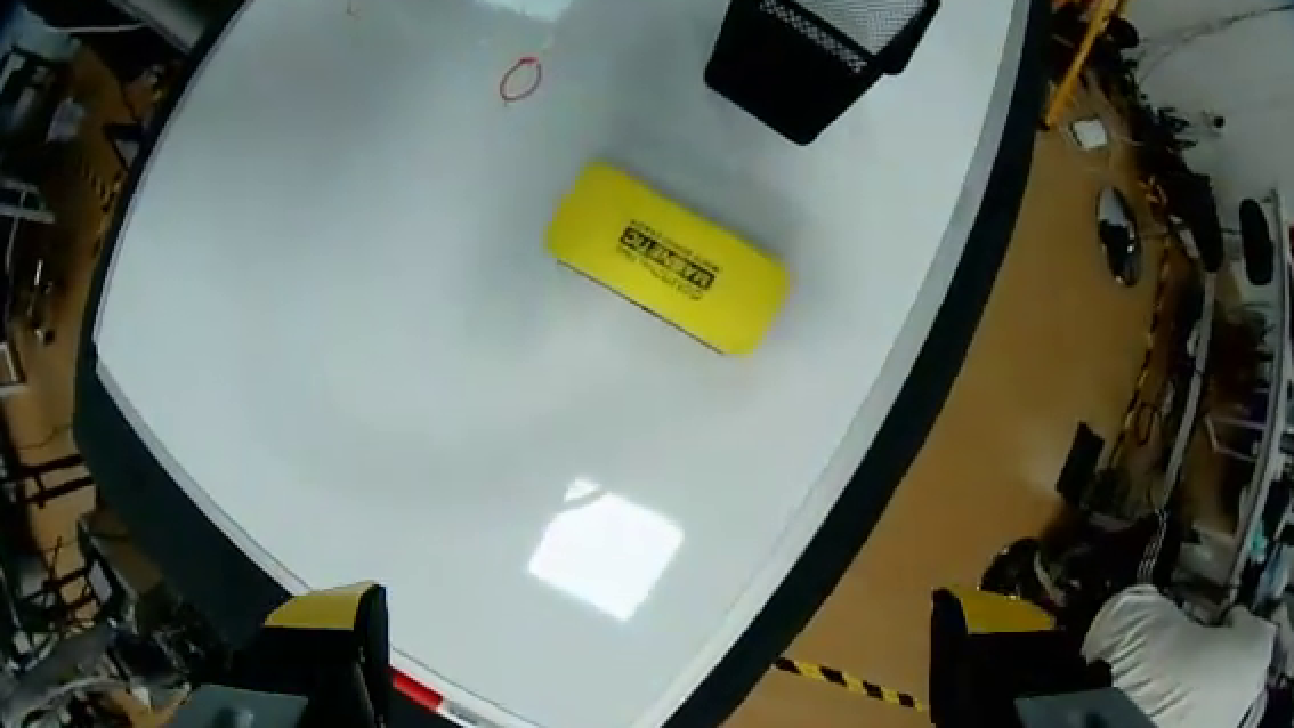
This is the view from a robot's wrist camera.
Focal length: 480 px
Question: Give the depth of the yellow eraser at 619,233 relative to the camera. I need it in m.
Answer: Around 0.21 m.

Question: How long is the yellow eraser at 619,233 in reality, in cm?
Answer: Probably 11 cm.

